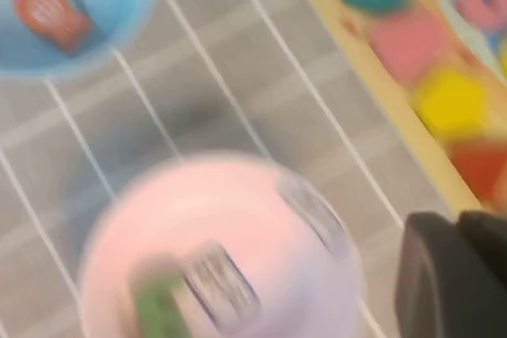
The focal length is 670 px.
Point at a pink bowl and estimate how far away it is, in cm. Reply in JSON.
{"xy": [215, 227], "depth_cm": 33.9}
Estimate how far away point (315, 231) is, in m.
0.323
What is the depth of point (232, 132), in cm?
34.6
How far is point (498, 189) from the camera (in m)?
0.339
